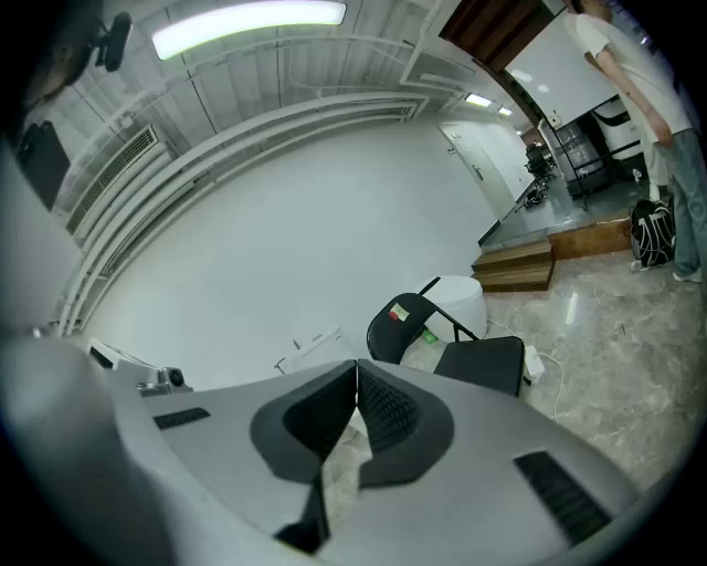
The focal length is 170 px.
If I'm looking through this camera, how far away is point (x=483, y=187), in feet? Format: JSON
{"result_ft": 7.6}
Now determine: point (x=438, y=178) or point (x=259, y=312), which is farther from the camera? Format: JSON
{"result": "point (x=438, y=178)"}
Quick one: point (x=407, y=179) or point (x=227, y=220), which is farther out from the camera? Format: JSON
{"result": "point (x=407, y=179)"}
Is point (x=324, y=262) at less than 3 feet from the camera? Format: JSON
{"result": false}
